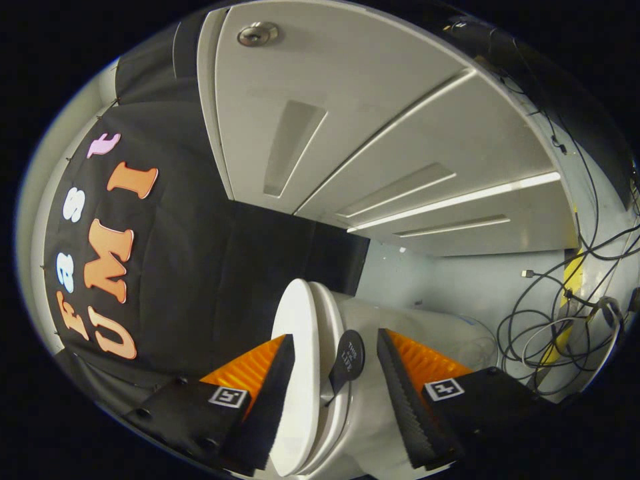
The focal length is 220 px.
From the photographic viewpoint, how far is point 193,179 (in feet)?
2.658

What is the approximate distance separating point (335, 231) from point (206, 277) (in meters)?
0.650

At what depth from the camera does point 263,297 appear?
93.5 cm

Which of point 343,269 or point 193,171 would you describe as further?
point 343,269

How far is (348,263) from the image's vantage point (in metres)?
1.091

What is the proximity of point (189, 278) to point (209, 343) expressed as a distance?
1.239 feet

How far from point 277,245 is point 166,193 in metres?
0.586

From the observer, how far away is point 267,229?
936 millimetres

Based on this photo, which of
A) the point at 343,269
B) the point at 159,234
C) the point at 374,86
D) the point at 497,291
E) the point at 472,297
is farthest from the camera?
the point at 343,269

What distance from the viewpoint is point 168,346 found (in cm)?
76.1

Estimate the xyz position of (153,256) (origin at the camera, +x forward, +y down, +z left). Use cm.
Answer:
(74.7, 7.1, 72.7)

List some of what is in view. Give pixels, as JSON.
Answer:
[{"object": "dark round tag", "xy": [348, 357]}, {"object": "white panelled door", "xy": [327, 120]}, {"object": "white toilet", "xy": [428, 325]}, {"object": "yellow strip", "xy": [572, 281]}, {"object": "round knob", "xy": [258, 33]}]

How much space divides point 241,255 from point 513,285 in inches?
36.61

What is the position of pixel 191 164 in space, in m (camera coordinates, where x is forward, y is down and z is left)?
(0.802, -0.391, 0.577)

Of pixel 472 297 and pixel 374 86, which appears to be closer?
pixel 374 86

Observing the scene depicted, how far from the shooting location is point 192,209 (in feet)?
2.672

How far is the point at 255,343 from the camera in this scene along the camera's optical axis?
36.53 inches

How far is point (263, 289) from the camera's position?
3.067 feet
